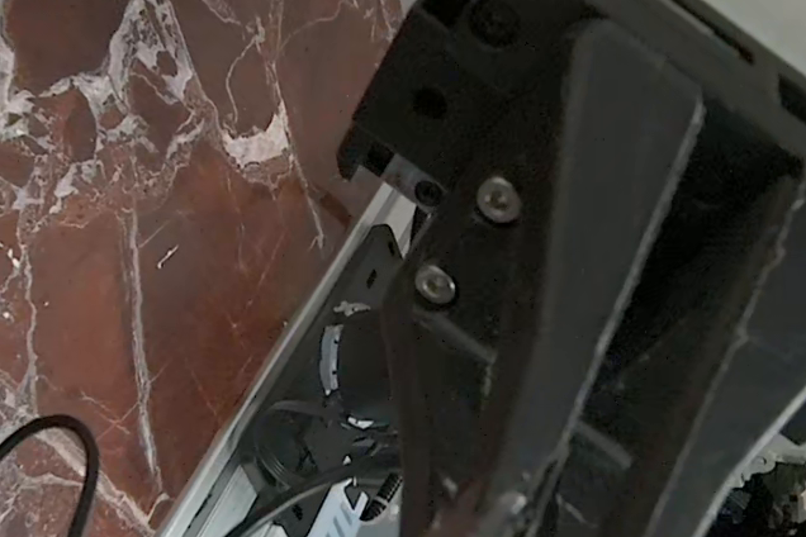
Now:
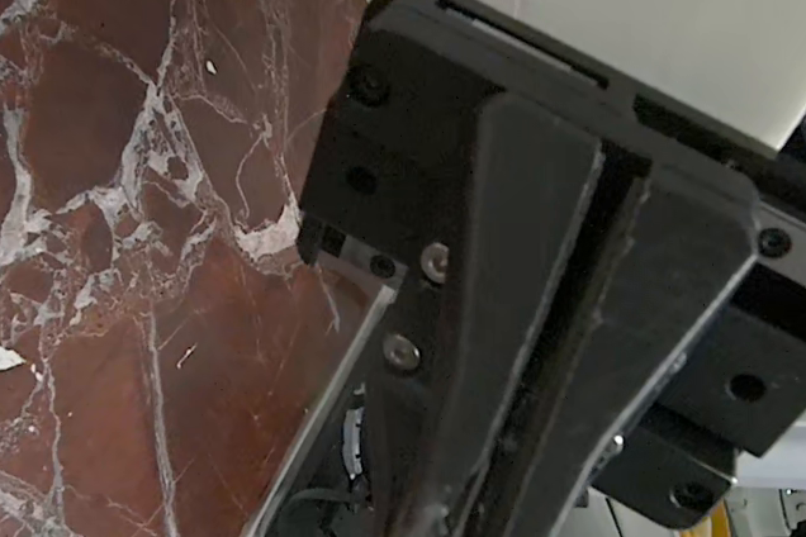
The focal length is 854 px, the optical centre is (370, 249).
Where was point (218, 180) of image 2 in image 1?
[207, 80]
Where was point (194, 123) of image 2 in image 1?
[185, 18]
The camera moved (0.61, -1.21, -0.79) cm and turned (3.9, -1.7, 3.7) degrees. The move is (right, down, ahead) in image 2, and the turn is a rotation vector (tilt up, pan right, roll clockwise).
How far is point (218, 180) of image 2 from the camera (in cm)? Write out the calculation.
Match in image 1: (207, 80)
Lens distortion: small, but non-square pixels can throw off triangulation
Depth by eye ≈ 45.9 cm
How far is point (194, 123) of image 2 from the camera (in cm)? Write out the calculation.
Match in image 1: (185, 18)
Lens distortion: small, but non-square pixels can throw off triangulation
Depth by eye ≈ 44.9 cm
